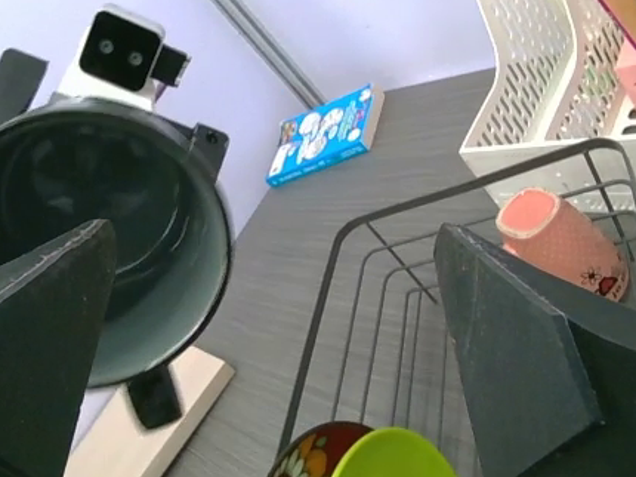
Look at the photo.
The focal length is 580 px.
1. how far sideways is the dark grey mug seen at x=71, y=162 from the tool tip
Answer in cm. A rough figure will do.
Something like 8 cm to the left.
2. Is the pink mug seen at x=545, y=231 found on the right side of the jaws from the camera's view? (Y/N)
Y
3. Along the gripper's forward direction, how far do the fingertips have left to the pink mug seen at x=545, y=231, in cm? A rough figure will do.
13 cm or so.
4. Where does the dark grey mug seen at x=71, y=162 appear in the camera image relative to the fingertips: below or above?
In the camera image, the dark grey mug seen at x=71, y=162 is above the fingertips.
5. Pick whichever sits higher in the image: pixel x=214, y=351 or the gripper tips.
In the image, the gripper tips appear higher than pixel x=214, y=351.
